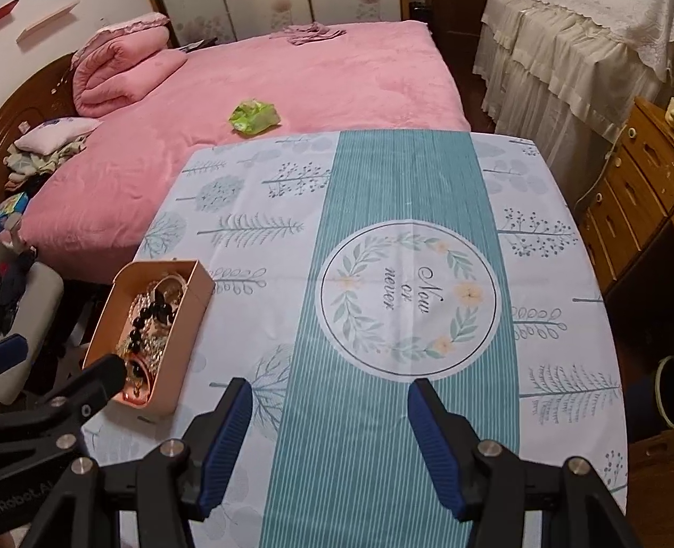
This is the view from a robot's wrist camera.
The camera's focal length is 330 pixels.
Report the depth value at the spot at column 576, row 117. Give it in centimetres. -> The camera is 80 cm from the spot at column 576, row 117.
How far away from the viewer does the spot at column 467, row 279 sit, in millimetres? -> Looks like 347 mm.
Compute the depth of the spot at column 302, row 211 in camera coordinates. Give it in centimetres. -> Roughly 44 cm.
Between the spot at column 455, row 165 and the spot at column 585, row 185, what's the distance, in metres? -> Estimated: 0.91 m.
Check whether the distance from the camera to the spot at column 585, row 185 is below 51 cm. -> No.
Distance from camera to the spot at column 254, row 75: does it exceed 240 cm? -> No.
